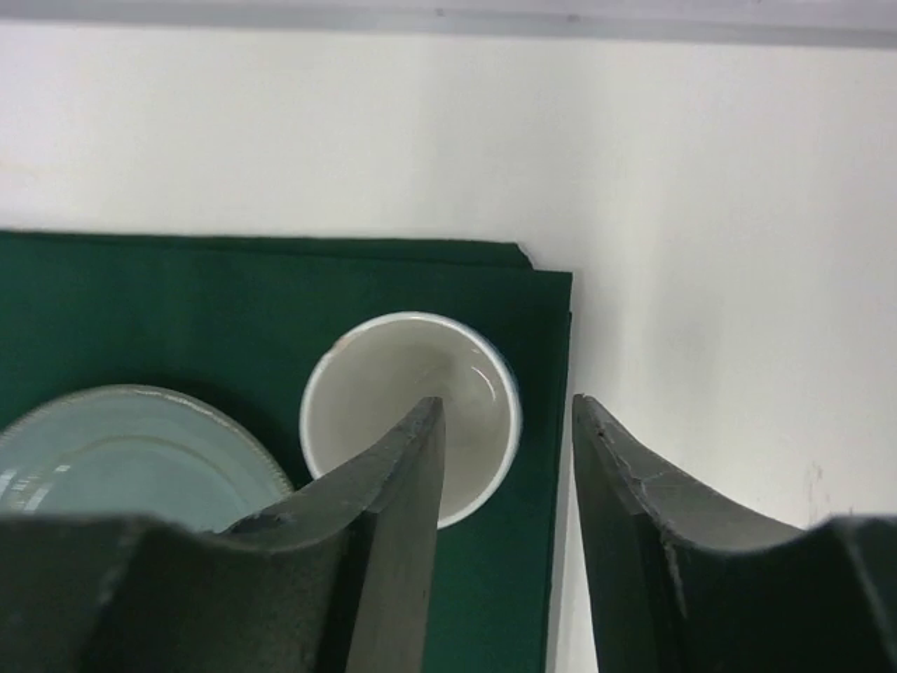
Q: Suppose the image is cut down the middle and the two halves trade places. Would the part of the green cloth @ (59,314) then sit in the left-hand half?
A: No.
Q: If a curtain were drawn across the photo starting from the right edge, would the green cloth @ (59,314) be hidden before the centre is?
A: No.
